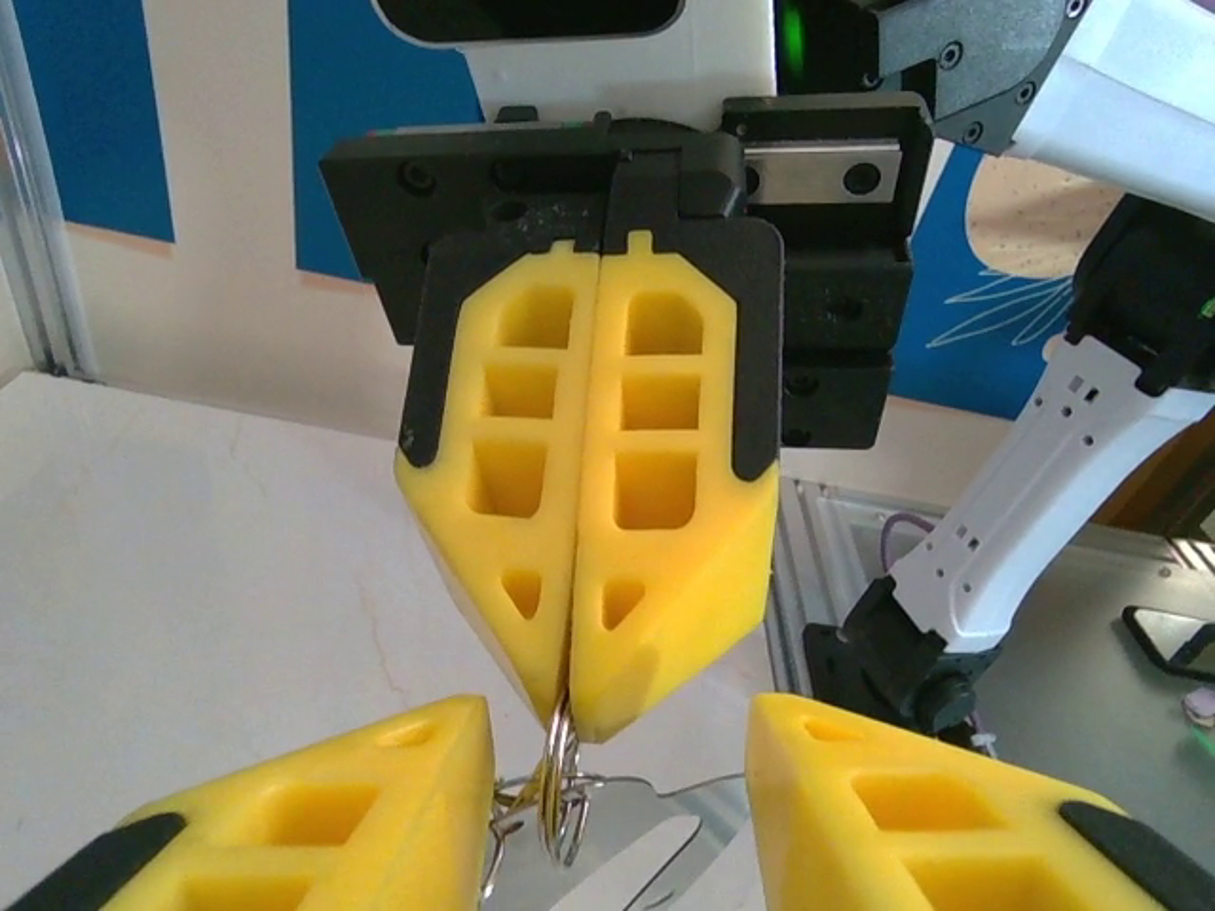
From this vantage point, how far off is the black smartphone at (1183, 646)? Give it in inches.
27.6
